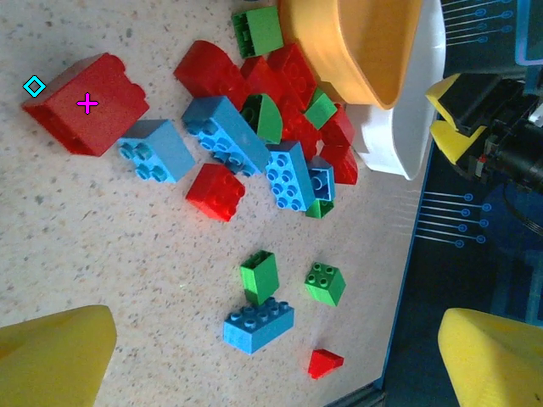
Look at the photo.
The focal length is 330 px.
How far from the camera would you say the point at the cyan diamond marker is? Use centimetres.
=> approximately 15.7 centimetres
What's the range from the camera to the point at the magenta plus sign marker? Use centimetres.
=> approximately 14.7 centimetres
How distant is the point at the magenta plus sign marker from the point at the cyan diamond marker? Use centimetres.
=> approximately 3.4 centimetres
